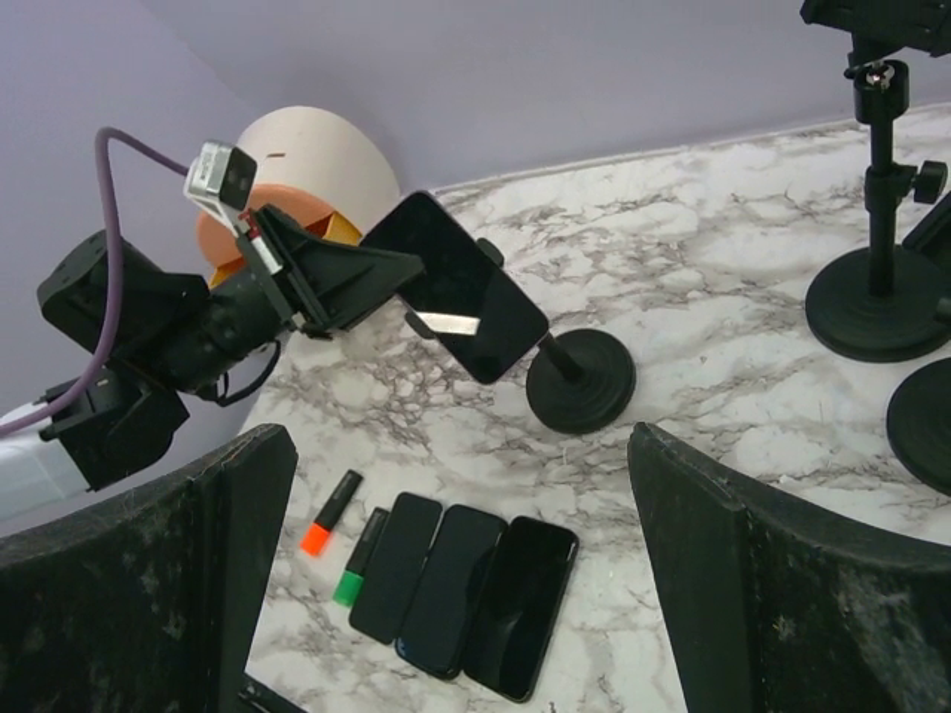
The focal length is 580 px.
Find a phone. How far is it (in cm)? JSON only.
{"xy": [464, 290], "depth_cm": 43.0}
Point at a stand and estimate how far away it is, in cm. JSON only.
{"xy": [870, 303], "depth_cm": 47.5}
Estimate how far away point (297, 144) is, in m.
0.720
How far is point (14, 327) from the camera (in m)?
0.688
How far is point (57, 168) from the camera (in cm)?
71.6
